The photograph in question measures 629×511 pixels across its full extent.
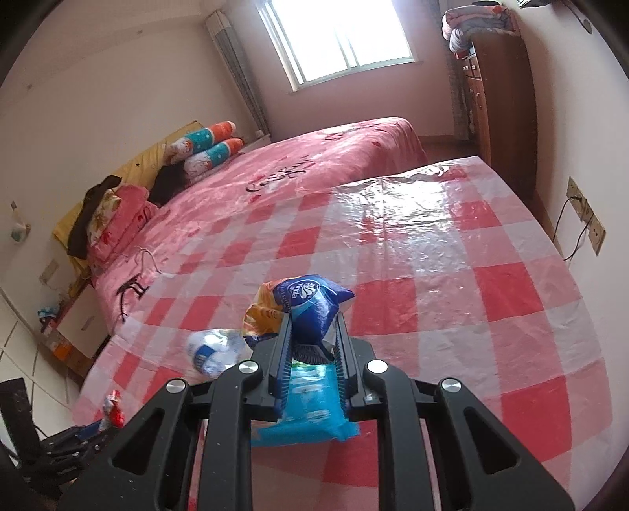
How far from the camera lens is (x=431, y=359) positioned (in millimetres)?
145

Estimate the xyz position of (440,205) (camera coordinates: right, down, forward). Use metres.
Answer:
(0.153, -0.068, 0.269)

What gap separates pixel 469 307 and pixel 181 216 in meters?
1.311

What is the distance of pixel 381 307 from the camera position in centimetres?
19.5

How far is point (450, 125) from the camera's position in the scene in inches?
71.01

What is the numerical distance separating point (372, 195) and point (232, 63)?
10.222 ft

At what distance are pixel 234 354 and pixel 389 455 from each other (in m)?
0.171

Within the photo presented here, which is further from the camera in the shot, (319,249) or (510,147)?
(510,147)

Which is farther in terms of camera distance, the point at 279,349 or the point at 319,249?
the point at 319,249

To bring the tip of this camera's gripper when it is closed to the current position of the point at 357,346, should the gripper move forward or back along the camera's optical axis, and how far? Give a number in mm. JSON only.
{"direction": "back", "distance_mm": 40}

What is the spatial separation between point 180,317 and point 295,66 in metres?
2.933

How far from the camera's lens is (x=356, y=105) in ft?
6.952

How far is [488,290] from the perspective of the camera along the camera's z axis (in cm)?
16.2

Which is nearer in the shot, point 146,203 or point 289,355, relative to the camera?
point 289,355

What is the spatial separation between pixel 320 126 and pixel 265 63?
1084mm

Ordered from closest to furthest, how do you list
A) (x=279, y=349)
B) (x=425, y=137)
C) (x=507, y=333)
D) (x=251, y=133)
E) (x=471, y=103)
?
1. (x=279, y=349)
2. (x=507, y=333)
3. (x=471, y=103)
4. (x=425, y=137)
5. (x=251, y=133)

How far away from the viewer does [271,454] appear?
0.126 m

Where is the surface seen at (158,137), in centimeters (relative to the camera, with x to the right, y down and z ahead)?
(-163.2, -126.6, 186.6)

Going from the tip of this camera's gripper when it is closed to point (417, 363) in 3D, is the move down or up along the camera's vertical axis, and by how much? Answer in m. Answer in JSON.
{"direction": "down", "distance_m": 0.035}

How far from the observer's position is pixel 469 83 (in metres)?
1.118

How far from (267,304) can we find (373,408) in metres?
0.083

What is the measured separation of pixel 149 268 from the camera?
783 millimetres

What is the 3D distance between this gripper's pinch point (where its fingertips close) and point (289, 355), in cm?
3.8

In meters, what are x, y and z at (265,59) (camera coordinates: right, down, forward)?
(-0.608, -2.364, 2.063)

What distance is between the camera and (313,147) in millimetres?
1162

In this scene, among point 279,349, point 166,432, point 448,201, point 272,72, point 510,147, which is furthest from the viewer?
point 272,72

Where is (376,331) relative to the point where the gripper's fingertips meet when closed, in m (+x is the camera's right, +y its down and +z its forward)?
(0.046, 0.019, 0.051)
